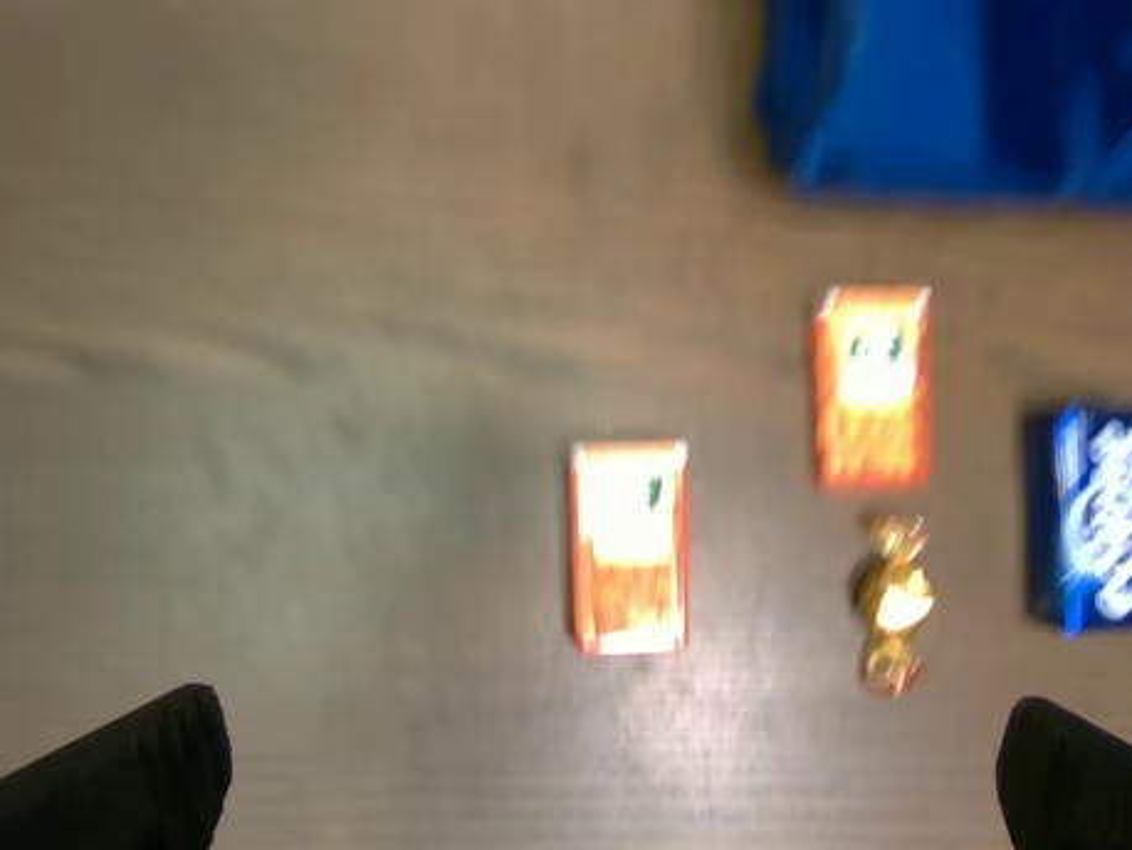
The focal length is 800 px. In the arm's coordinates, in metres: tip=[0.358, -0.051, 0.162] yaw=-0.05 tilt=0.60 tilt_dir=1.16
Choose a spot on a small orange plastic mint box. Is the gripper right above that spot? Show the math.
Small orange plastic mint box: pixel (873, 337)
Where the gripper would land: (510, 597)
Error right in the picture ≈ 0.125 m
Error up in the picture ≈ 0.092 m
Picture right, in the arm's axes = (cos(yaw), sin(yaw)) = (cos(-0.05), sin(-0.05)) = (0.999, -0.050)
Picture up, in the arm's axes = (-sin(yaw), cos(yaw)) = (0.050, 0.999)
Move = error right × picture right + error up × picture up = 0.125 × (0.999, -0.050) + 0.092 × (0.050, 0.999) = (0.129, 0.086) m
Goal = tip + move = (0.358, -0.051) + (0.129, 0.086) = (0.487, 0.035) m
Length of the move = √(0.129² + 0.086²) = 0.155 m
Lined up (within 0.02 m)? 0.155 ≥ 0.02, so no
